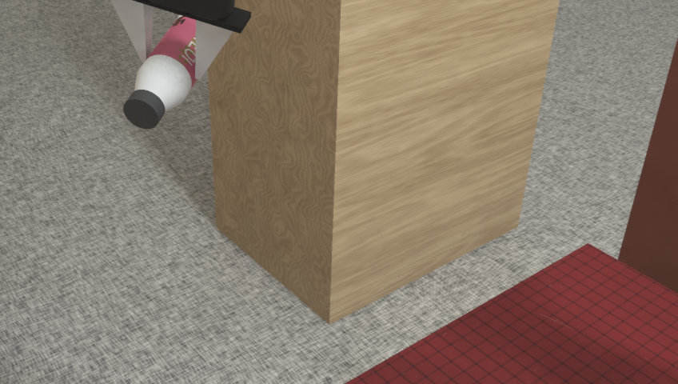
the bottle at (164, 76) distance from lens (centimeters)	65
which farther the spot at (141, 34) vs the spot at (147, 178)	spot at (147, 178)
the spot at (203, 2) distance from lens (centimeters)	61
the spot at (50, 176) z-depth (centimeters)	230
